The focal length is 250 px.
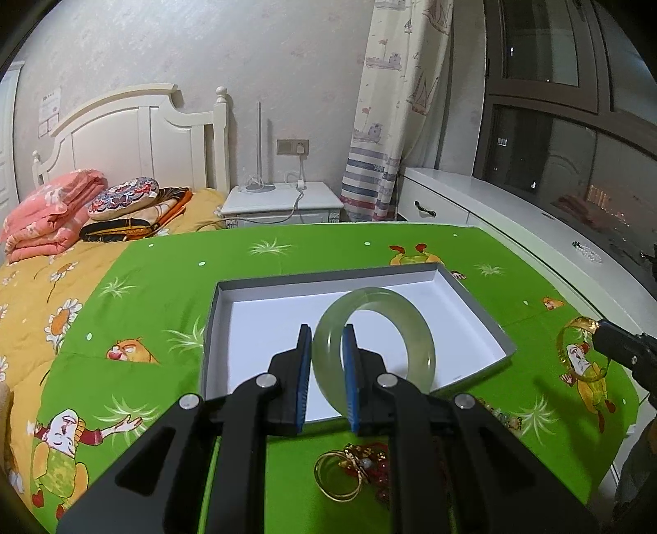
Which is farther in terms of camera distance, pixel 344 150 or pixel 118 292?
pixel 344 150

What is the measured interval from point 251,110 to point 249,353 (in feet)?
4.20

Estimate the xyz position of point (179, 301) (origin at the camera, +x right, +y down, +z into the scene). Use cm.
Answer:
(-18.5, 3.9, 27.6)

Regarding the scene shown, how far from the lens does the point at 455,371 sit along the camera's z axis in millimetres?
215

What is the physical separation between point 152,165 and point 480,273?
4.933ft

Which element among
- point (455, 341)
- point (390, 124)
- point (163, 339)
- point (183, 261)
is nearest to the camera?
point (163, 339)

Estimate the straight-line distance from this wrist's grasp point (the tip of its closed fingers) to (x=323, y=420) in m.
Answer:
0.07

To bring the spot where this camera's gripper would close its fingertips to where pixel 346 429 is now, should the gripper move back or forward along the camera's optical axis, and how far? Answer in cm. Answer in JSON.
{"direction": "forward", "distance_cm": 4.0}

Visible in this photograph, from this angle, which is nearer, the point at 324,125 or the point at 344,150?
the point at 324,125

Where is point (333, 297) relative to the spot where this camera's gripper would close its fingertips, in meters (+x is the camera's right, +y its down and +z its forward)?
(0.007, -0.003, 0.170)

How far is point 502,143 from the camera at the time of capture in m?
0.85

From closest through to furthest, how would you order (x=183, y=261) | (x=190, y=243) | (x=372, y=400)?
(x=372, y=400) < (x=183, y=261) < (x=190, y=243)

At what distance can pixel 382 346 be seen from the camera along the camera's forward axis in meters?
0.24

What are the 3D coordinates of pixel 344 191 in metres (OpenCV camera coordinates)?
(0.078, -0.373, 1.154)

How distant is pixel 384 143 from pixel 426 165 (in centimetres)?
20.8

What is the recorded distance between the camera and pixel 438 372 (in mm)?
215

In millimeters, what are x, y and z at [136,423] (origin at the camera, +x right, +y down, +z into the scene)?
(-165, 132, 141)

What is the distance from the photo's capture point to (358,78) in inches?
42.55

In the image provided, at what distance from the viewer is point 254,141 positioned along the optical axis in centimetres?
117.4

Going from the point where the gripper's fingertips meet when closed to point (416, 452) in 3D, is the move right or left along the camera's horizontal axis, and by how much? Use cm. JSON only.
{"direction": "right", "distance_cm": 2.2}

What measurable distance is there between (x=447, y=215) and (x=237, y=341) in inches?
27.06

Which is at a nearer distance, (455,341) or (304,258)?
(455,341)

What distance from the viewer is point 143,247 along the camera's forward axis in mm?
384

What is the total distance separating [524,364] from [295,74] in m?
1.43

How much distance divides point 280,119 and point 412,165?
28.57 inches

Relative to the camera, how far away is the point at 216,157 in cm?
113.7

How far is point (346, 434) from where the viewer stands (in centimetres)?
16.8
